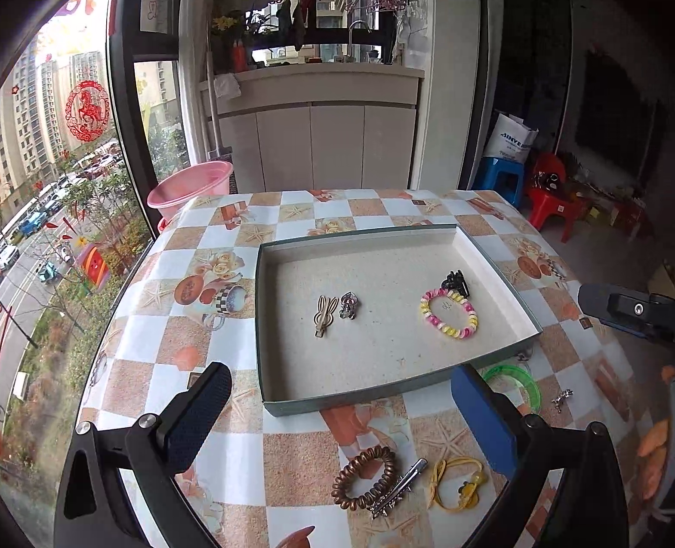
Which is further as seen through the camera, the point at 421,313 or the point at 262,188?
the point at 262,188

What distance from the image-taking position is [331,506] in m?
0.14

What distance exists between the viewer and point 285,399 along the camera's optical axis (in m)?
0.21

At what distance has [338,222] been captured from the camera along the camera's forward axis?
42.6 cm

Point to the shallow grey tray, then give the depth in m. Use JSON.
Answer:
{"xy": [268, 333], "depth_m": 0.259}

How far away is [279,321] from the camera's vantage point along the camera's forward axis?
0.28m

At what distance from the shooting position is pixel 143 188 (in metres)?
0.89

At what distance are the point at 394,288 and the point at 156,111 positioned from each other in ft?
4.51

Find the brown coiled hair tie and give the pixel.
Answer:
(364, 476)

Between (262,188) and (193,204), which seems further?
(262,188)

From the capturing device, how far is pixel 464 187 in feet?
4.64

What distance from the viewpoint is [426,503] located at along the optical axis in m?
0.14

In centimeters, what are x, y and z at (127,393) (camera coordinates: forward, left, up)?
(19.0, 21.8, -11.9)

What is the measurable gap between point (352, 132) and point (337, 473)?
1474 millimetres

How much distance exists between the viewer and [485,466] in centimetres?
15.7

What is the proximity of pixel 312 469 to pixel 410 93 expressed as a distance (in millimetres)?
1543

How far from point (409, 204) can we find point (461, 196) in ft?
0.48

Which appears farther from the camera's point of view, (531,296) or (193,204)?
(193,204)

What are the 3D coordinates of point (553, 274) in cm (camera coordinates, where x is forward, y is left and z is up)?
(33.1, -35.4, 0.5)
